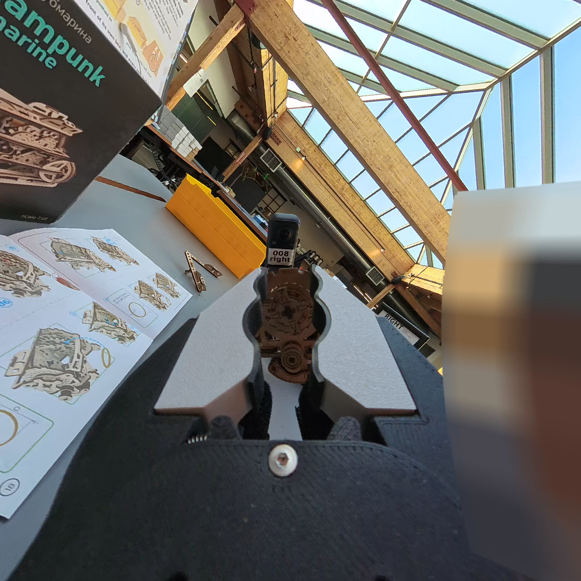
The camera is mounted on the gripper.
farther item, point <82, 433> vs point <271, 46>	point <271, 46>
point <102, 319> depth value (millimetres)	198
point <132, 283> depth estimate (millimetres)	275
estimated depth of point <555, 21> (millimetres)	3372
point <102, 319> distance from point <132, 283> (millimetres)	86
